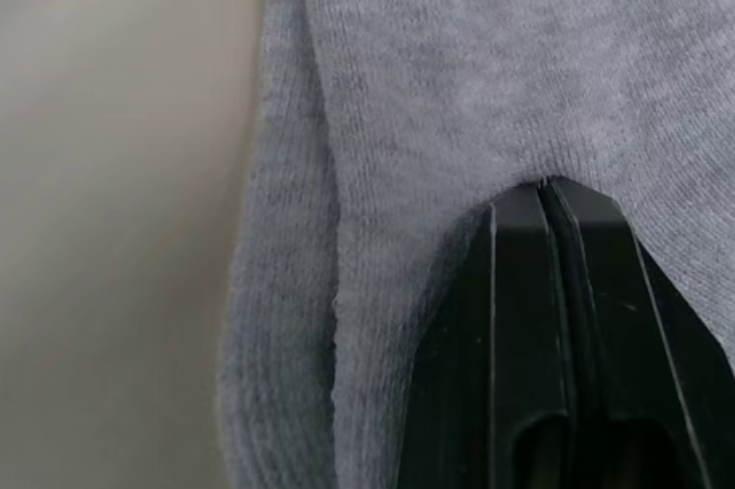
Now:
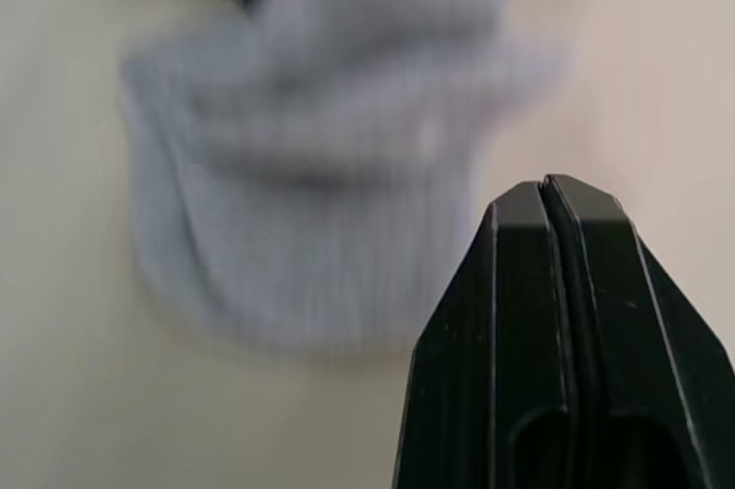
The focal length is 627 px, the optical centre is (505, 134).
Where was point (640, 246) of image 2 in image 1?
on the gripper
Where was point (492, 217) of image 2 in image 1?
on the gripper
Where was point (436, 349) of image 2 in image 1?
on the gripper
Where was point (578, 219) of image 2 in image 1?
on the gripper
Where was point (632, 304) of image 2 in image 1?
on the gripper
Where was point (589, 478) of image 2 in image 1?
on the gripper
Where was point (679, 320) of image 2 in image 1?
on the gripper
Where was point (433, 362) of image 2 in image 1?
on the gripper
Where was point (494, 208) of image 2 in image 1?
on the gripper
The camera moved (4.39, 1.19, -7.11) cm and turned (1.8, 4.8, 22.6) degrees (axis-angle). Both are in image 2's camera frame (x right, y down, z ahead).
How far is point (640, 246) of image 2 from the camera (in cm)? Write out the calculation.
Same point in image 1: it moves with the camera, so can't triangulate
Depth by eye ≈ 7.3 cm
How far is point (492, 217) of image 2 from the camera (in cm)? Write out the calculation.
Same point in image 1: it moves with the camera, so can't triangulate
Depth by eye ≈ 7.8 cm
